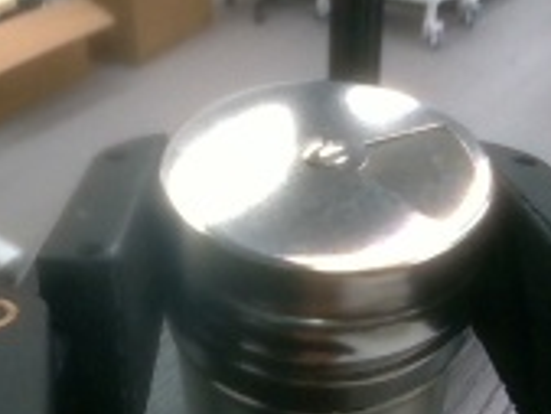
Depth-wise, of the surface at (236,223) and the surface at (350,63), the nearer is the surface at (236,223).
Seen from the camera, the surface at (285,30) lies at a depth of 2.8m.
Along the camera's viewing axis, the surface at (233,27) is 2.8m out.
The distance from the camera to the surface at (210,37) is 2.7m.
Looking at the surface at (187,1) and the surface at (252,174), the one further back is the surface at (187,1).
